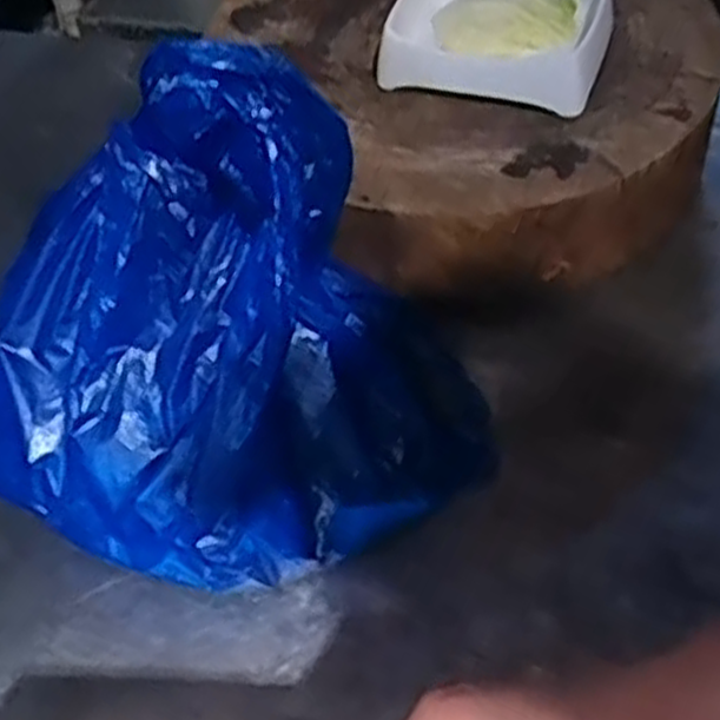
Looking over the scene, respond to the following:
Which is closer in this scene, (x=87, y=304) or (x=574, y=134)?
(x=87, y=304)

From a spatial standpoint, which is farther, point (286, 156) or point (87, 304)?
point (87, 304)

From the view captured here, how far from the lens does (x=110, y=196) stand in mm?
486

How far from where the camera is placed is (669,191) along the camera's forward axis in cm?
64.9

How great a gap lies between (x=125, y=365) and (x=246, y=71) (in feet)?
0.550

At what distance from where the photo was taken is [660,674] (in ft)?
0.947

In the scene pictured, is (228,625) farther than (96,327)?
Yes

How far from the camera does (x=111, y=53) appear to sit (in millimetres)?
930

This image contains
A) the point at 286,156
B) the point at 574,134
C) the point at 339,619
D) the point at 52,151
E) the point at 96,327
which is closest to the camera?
the point at 286,156

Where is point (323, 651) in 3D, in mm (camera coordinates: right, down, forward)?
(-21, 166, 539)

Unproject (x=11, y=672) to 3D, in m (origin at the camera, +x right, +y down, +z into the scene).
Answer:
(-0.197, 0.177, 0.542)

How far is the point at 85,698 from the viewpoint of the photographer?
0.531 meters

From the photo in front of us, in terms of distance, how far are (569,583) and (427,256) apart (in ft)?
0.749

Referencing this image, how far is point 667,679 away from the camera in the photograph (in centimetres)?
28.7

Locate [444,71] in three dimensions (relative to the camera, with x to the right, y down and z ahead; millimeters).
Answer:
(60, -203, 654)

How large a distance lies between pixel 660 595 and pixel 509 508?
10.1 centimetres

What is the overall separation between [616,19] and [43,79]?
1.791 feet

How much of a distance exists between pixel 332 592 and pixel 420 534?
0.207ft

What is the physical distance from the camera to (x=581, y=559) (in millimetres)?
562

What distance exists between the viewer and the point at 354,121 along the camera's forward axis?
67.3cm

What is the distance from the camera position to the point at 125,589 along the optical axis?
0.568m

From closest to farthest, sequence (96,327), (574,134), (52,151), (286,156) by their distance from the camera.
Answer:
(286,156) → (96,327) → (574,134) → (52,151)

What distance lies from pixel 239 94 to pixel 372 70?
0.268 m
